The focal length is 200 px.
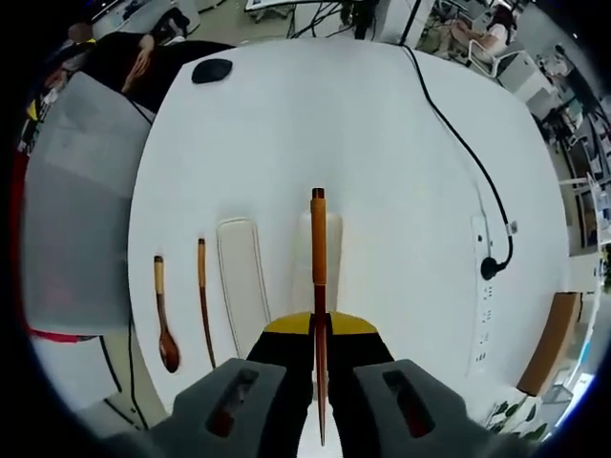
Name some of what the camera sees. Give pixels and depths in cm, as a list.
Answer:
- held chopstick (317, 286): 11.8 cm

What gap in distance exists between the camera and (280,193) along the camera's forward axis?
252 millimetres

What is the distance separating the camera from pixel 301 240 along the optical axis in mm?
231

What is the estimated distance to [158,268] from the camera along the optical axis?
8.80 inches

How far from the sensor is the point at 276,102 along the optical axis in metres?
0.282

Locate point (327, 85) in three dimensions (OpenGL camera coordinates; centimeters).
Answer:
(2.1, 24.0, -29.1)

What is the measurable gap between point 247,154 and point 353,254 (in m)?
0.198

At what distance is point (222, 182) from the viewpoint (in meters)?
0.254

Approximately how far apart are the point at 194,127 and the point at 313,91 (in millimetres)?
214

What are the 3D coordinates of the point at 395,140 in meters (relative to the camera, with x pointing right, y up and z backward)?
(0.121, 0.125, -0.271)

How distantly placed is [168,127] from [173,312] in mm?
327

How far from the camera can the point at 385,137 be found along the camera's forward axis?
272 millimetres

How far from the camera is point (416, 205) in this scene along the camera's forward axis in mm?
252

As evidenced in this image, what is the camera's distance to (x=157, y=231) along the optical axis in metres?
0.240

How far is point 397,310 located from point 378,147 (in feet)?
0.741

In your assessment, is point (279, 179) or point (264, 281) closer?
point (264, 281)

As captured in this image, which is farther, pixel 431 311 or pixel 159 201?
pixel 159 201

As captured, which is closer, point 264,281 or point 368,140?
point 264,281
